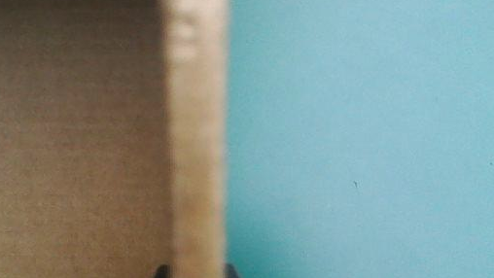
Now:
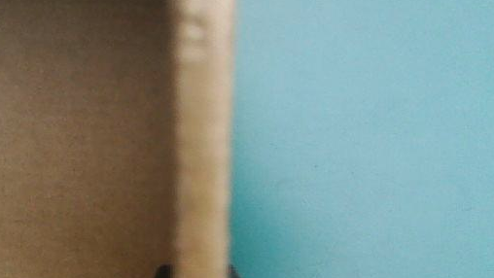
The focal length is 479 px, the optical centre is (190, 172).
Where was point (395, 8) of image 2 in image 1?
[296, 149]
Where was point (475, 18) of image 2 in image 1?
[342, 158]
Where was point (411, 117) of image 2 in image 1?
[301, 211]
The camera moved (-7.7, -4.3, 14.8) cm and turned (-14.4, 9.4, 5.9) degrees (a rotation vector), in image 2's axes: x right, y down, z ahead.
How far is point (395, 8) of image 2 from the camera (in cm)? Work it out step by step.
Same point in image 1: (296, 149)
Lens distortion: small
Corrected for the turn = (296, 149) rotated by (14.4, -9.4, -5.9) degrees = (209, 19)
Disparity in x = 209 - 395 = -186 px
Pixels from centre = 209 - 190 = 19 px
Depth = (focal length · move right - pixels from centre · move ahead) / disparity = (479 · (-7.7) - 19 · 14.8) / (-186) = (-3688.3 - 281.2) / (-186) = -3969.5 / (-186) = 21.3 cm
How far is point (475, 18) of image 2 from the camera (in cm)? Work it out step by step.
Same point in image 1: (342, 158)
Lens distortion: small
Corrected for the turn = (342, 158) rotated by (14.4, -9.4, -5.9) degrees = (255, 25)
Disparity in x = 255 - 475 = -220 px
Pixels from centre = 255 - 190 = 65 px
Depth = (focal length · move right - pixels from centre · move ahead) / disparity = (479 · (-7.7) - 65 · 14.8) / (-220) = (-3688.3 - 962) / (-220) = -4650.3 / (-220) = 21.1 cm
